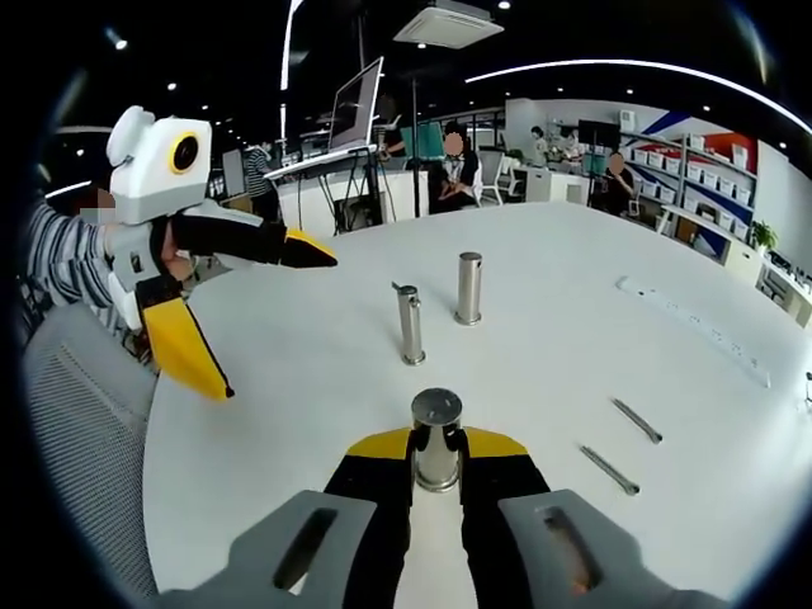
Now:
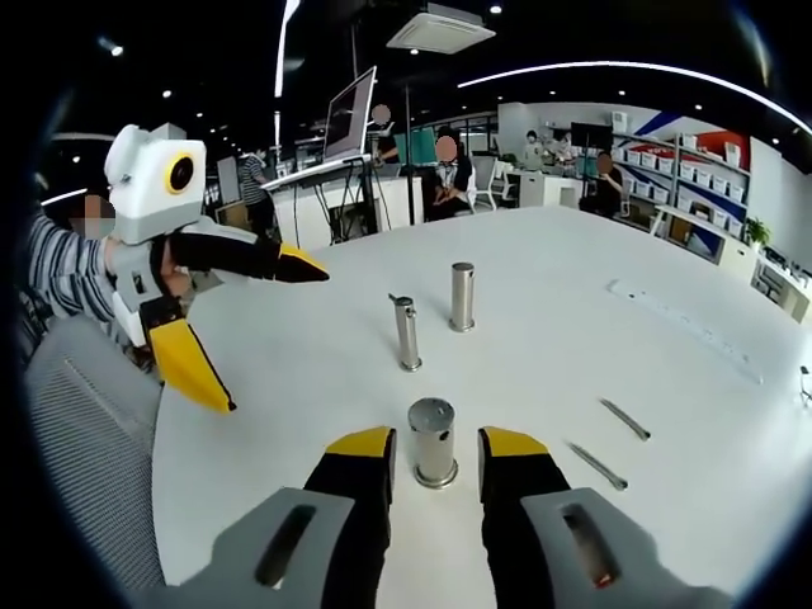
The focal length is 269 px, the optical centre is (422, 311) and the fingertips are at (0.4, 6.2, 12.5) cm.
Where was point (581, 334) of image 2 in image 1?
[590, 331]
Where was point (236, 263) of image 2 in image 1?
[240, 247]
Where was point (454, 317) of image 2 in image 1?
[460, 310]
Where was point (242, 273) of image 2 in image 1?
[247, 257]
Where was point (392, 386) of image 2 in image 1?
[394, 379]
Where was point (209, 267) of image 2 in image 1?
[213, 251]
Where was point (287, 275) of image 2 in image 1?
[293, 261]
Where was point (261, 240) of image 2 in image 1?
[267, 223]
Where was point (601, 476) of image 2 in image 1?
[612, 480]
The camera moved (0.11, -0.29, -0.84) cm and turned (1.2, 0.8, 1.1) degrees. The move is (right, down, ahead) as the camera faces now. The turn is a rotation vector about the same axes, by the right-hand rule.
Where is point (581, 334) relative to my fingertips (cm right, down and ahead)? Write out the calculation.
Match in image 1: (590, 331)
Lens distortion: too large to triangulate
Estimated depth ≈ 24.3 cm
Right of the camera ≈ 16.4 cm
Down from the camera ≈ 2.4 cm
Offset = (right, down, depth) − fingertips = (16.4, 2.4, 24.3) − (0.4, 6.2, 12.5) = (16.0, -3.8, 11.8) cm
Between the fingers? no
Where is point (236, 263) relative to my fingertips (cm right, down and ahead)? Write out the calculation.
Match in image 1: (240, 247)
Lens distortion: too large to triangulate
Estimated depth ≈ 16.7 cm
Right of the camera ≈ -14.3 cm
Down from the camera ≈ -3.7 cm
Offset = (right, down, depth) − fingertips = (-14.3, -3.7, 16.7) − (0.4, 6.2, 12.5) = (-14.7, -9.9, 4.2) cm
Between the fingers? no
